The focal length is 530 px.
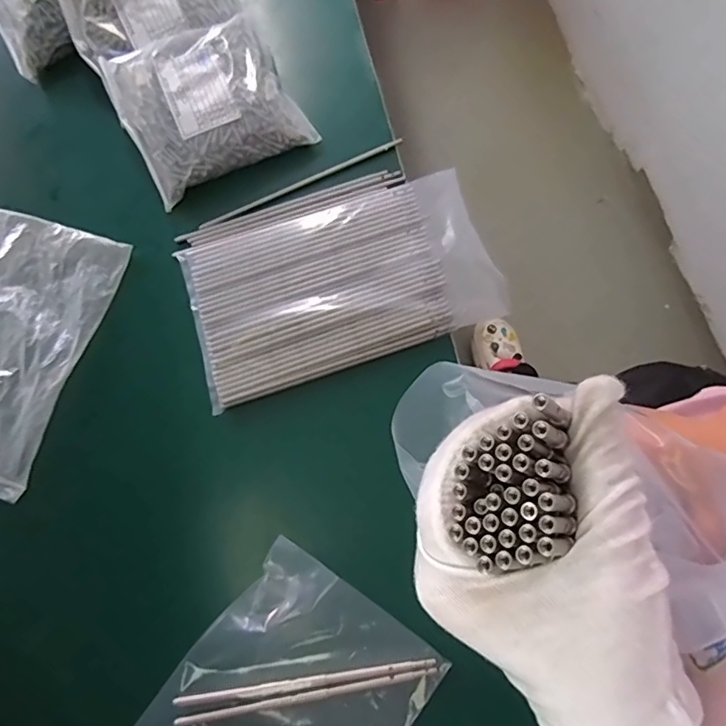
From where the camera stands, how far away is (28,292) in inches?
23.42

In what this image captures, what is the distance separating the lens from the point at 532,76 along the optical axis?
154.6 centimetres

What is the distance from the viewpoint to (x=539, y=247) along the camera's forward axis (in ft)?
4.651

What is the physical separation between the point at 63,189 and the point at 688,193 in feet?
3.663

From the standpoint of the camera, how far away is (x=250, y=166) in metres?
0.616

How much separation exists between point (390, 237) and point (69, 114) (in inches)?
17.72

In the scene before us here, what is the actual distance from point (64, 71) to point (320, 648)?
0.734 meters

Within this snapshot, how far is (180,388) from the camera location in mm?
627

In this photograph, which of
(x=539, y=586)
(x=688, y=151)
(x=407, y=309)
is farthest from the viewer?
(x=688, y=151)

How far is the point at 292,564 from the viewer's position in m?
0.503

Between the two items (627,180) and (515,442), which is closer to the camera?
(515,442)

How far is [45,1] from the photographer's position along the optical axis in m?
0.619

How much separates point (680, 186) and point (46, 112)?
1.135 meters

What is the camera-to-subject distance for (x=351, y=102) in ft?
2.022

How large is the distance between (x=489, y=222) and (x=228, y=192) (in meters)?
0.997

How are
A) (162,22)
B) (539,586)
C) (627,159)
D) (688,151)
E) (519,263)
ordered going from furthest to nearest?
(519,263) > (627,159) > (688,151) > (162,22) > (539,586)

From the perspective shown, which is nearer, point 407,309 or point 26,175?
point 407,309

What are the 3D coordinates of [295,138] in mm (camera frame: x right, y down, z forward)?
(-76, -254, 600)

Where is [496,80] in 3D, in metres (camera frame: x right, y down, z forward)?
(0.386, -0.817, 1.520)

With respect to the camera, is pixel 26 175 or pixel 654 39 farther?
pixel 654 39

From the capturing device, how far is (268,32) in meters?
0.652

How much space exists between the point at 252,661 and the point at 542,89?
1635 millimetres

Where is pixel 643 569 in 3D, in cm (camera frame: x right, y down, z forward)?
(8.0, 5.9, 14.9)
